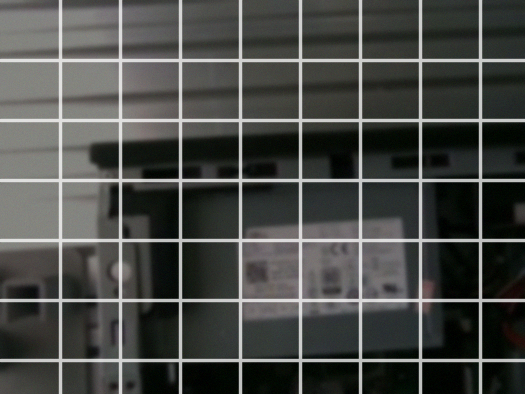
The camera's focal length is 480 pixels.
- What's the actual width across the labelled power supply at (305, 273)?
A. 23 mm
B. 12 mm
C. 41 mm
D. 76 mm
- D. 76 mm
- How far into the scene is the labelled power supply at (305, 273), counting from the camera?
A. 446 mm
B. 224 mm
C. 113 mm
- B. 224 mm
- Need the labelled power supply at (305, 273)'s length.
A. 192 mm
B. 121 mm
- B. 121 mm
